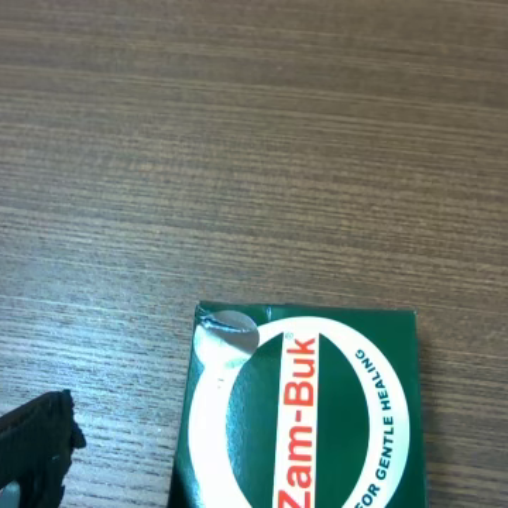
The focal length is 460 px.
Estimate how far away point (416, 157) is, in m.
0.185
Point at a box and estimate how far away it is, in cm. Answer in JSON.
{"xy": [301, 438], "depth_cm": 11.3}
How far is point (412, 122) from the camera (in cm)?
19.3
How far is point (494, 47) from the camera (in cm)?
21.1
